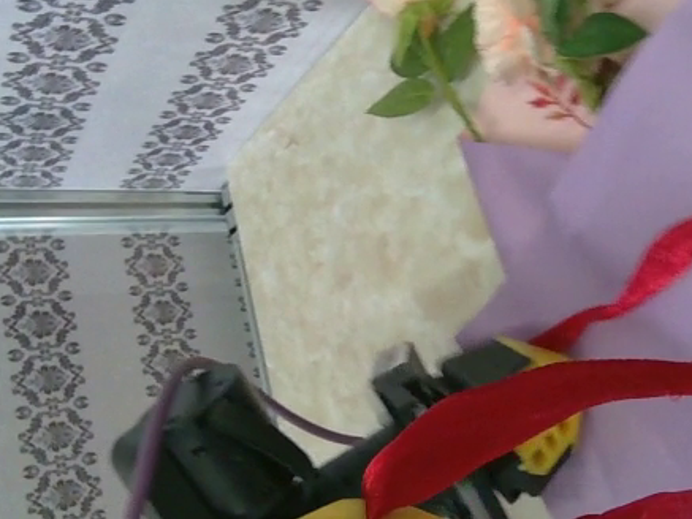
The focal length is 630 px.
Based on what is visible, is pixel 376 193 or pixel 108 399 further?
pixel 108 399

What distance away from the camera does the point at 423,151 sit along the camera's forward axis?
0.460 meters

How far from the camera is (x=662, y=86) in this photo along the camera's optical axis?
25.6cm

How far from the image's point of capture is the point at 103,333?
2.300 feet

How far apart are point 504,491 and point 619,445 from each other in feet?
0.210

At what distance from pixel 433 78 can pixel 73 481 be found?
532 millimetres

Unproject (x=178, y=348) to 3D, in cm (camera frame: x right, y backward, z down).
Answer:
(-19.9, -74.0, 10.7)

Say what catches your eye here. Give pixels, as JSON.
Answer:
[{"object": "ribbon", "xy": [569, 399]}]

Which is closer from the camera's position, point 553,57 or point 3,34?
point 553,57

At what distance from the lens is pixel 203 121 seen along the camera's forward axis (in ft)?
2.045

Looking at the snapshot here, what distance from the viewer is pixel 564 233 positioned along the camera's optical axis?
321 millimetres

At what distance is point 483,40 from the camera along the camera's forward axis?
34.6cm

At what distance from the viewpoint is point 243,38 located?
0.514 metres

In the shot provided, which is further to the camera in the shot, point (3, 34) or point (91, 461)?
point (91, 461)

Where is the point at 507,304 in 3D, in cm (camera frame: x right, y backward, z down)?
(9.3, -35.6, 2.6)

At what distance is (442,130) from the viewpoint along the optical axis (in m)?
0.442

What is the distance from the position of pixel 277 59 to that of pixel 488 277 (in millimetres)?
278

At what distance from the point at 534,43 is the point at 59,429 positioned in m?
0.586
